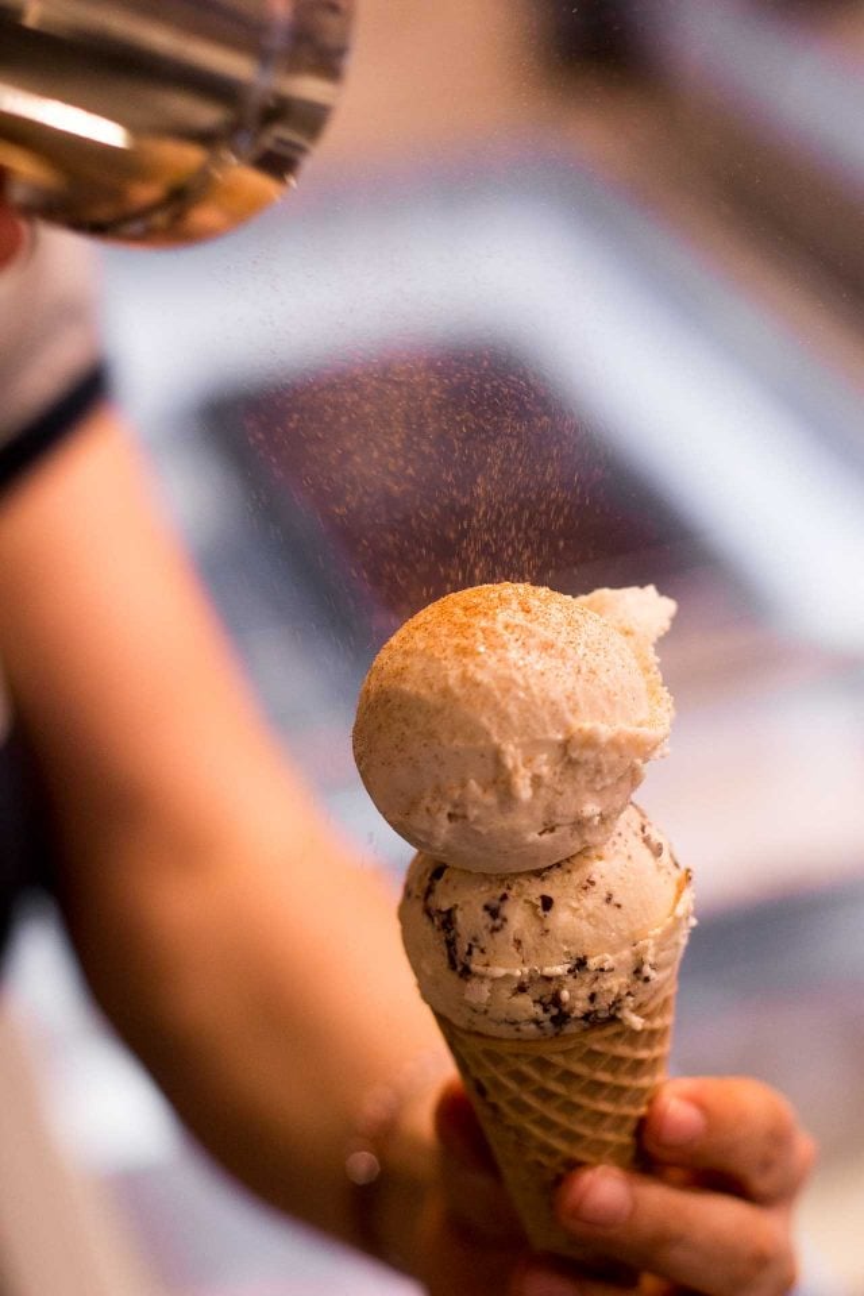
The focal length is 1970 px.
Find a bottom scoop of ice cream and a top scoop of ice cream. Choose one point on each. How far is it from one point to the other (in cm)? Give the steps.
Bottom scoop of ice cream: at (548, 936), depth ≈ 37.0 cm
Top scoop of ice cream: at (513, 722), depth ≈ 35.4 cm
Offset across the image ≈ 4.1 cm
Depth offset = 37.0 - 35.4 = 1.6 cm
Straight-line distance = √(offset across the image² + depth offset²) = √(4.1² + 1.6²) = 4.4 cm
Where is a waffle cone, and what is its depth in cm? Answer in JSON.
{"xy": [562, 1103], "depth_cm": 40.3}
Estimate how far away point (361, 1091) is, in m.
0.558
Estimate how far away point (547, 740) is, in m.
0.354
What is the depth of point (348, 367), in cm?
36.9
